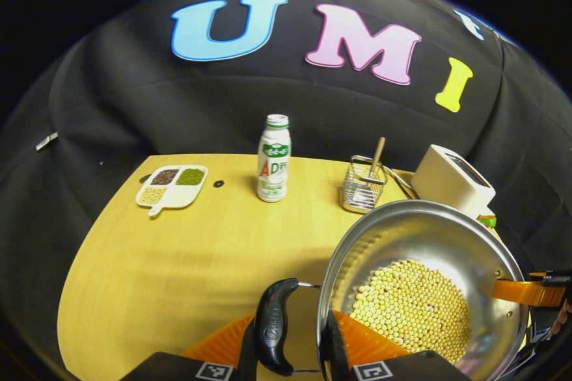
Suppose the divided dish at 171,185 gets nudged to the left in the picture; would it end up more centred? No.
Which way does the steel pot at 429,241 travel if it's shoved inward, toward the photo's middle, left or right? Left.
To get the divided dish at 171,185 more centred, should the arm rotate the camera a bit right? No.
